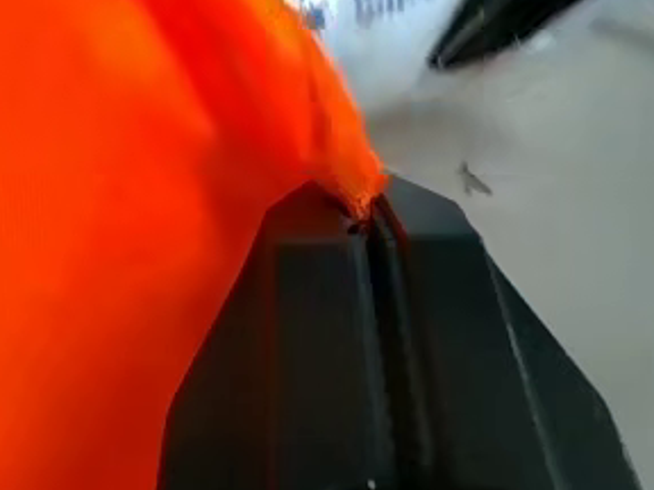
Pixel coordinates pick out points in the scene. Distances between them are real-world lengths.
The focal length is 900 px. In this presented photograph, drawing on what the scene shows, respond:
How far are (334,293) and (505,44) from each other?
0.121 m

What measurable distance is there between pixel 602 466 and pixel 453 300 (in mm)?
16

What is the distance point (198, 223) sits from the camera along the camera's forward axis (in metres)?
0.102

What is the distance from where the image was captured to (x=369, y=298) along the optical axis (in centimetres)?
7.1

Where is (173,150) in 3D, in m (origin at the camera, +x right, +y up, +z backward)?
(-0.018, 0.011, -0.102)

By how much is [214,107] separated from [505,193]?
12.7cm

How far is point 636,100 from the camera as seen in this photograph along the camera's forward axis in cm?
23.1

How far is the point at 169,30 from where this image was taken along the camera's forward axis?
0.331ft

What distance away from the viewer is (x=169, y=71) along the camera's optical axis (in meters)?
0.101

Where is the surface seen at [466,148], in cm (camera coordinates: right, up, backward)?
(3.3, 2.3, -21.6)

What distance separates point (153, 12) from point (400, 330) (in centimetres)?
5.4

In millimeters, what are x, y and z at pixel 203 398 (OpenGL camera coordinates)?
(-9, -11, -66)

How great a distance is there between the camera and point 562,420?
66mm

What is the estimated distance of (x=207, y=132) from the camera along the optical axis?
10.0cm

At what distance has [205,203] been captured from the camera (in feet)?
0.333

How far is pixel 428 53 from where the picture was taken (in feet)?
0.548
